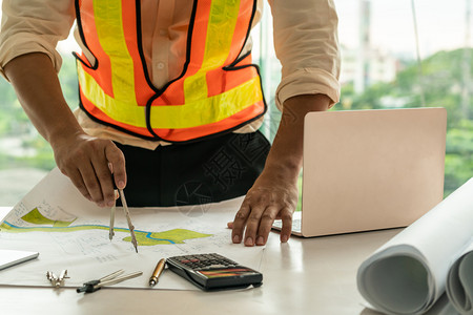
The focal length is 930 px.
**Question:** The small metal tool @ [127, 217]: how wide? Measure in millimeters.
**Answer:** 35 millimeters.

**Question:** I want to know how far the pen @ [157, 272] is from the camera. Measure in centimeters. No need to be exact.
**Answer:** 149 centimeters.

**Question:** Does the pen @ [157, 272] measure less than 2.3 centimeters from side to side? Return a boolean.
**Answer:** True

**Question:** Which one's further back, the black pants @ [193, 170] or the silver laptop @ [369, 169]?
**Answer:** The black pants.

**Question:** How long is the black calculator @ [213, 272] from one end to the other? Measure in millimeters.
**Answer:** 154 millimeters.

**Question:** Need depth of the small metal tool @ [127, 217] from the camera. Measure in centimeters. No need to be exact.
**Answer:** 166 centimeters.

